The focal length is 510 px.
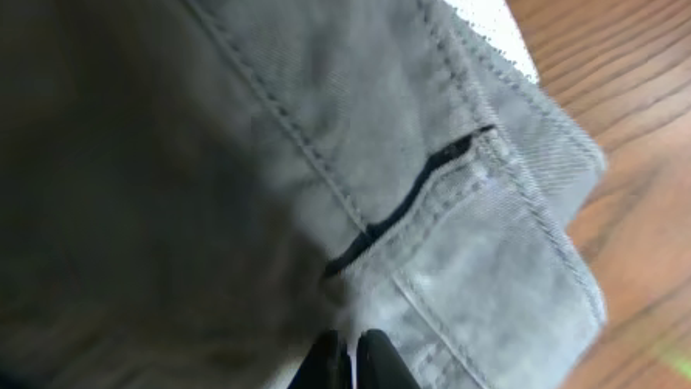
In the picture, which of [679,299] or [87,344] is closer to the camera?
[87,344]

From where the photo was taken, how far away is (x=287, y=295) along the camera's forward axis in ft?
0.43

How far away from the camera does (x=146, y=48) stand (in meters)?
0.11

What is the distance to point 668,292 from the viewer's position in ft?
0.69

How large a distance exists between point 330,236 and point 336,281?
0.039ft

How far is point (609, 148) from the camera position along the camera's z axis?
17.1cm

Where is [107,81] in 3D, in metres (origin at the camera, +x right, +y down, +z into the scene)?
(-0.053, -0.025, 0.113)

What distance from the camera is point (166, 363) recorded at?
0.13 meters

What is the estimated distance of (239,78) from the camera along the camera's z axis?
119mm

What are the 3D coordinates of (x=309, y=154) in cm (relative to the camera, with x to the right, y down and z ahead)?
(-0.9, -1.0, 12.7)

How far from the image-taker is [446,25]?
5.30 inches

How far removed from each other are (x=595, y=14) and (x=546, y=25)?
0.02 meters

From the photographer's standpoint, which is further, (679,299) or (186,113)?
(679,299)

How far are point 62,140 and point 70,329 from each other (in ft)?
0.15

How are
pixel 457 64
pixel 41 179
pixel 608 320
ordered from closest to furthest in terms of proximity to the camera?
1. pixel 41 179
2. pixel 457 64
3. pixel 608 320

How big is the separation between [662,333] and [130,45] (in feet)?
0.77

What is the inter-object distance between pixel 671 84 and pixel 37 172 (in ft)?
0.65

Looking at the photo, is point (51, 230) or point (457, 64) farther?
point (457, 64)

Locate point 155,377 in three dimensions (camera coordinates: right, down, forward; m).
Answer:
(-0.049, 0.047, 0.131)

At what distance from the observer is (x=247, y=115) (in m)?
0.12

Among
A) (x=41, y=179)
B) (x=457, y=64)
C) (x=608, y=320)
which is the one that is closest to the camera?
(x=41, y=179)

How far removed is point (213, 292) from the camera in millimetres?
129

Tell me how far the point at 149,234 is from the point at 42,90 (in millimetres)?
40
